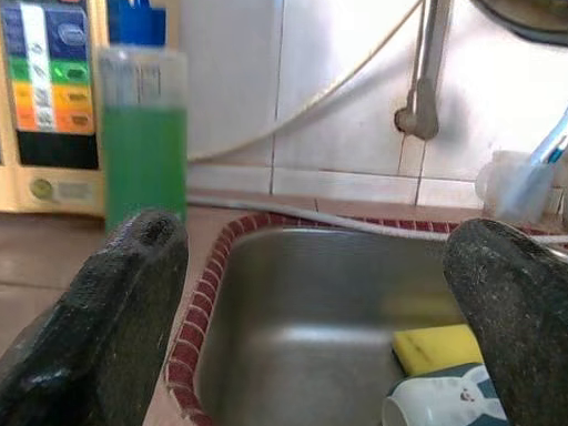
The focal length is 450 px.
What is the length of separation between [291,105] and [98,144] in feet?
0.810

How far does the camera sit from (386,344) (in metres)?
0.539

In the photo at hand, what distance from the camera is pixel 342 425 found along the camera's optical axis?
44.7 centimetres

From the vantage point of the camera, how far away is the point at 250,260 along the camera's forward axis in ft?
1.549

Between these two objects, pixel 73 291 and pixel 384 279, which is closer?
pixel 73 291

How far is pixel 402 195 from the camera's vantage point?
587 millimetres

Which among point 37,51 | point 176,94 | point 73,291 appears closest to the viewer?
point 73,291

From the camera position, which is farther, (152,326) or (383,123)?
(383,123)

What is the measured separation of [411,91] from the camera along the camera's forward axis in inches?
19.52

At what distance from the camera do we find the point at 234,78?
0.537 m

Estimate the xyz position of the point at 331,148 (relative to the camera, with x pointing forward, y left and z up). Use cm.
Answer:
(56.6, -5.9, 8.3)

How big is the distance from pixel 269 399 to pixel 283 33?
40.7 cm

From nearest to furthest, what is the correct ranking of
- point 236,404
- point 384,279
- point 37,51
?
point 37,51
point 236,404
point 384,279

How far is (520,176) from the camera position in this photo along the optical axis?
51.6 cm

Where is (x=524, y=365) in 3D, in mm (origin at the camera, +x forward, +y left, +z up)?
(75, -40, -25)

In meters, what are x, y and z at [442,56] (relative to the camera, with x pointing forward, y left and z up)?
(0.529, -0.189, 0.188)

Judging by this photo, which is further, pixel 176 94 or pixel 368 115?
pixel 368 115

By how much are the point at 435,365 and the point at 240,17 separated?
0.452m

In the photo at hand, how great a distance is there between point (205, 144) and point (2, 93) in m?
0.235

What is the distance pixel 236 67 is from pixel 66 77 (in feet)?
0.714

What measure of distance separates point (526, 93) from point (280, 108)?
0.996 ft

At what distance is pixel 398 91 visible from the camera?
1.779ft

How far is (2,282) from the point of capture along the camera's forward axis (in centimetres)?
33.4
